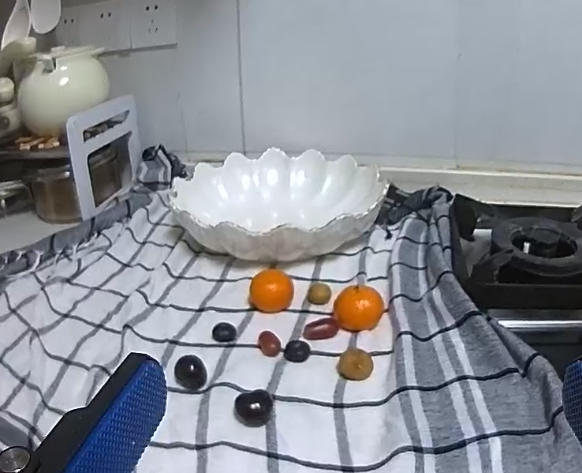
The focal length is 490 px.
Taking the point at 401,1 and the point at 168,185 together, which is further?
the point at 168,185

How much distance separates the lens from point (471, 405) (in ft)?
1.087

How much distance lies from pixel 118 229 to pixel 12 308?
218mm

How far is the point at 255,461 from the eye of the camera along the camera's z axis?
0.316m

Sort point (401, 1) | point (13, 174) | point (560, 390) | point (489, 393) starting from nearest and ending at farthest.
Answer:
point (560, 390) < point (489, 393) < point (401, 1) < point (13, 174)

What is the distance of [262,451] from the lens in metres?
0.325

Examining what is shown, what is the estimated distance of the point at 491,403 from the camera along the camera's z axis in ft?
1.082

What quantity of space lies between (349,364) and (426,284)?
0.151 metres

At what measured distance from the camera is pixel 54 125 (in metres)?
0.669

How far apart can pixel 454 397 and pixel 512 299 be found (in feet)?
0.401

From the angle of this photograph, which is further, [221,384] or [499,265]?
[499,265]

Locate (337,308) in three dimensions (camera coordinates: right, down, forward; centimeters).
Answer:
(4.3, 6.7, 44.8)

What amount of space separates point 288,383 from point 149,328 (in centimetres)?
16.0

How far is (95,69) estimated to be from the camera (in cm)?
68.6

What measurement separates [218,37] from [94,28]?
0.239m

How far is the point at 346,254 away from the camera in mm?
584

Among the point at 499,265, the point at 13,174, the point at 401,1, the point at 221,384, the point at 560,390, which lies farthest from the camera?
the point at 13,174

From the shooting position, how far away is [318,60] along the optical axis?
700mm

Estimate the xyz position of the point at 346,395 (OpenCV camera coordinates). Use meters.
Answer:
(0.042, 0.127, 0.374)

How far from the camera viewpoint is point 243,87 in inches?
29.34

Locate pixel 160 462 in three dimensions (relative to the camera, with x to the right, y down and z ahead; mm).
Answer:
(-99, 162, 317)

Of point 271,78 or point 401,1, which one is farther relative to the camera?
point 271,78
